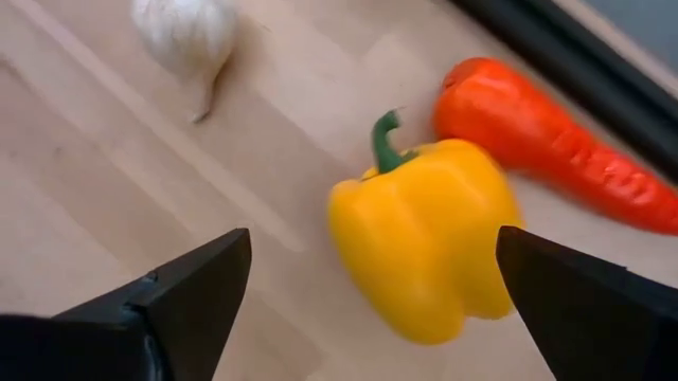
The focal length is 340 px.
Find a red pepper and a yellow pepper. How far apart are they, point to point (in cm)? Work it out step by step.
Red pepper: pixel (495, 111), depth ≈ 14.2 cm
Yellow pepper: pixel (420, 215), depth ≈ 12.2 cm
Difference in the image plane ≈ 5.5 cm
Depth difference = 14.2 − 12.2 = 2.0 cm
Distance = √(difference in the image plane² + depth difference²) = √(5.5² + 2.0²) = 5.9 cm
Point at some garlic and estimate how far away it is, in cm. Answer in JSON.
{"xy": [186, 26], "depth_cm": 15.6}
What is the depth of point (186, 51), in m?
0.162
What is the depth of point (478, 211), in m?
0.119
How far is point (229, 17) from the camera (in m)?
0.168
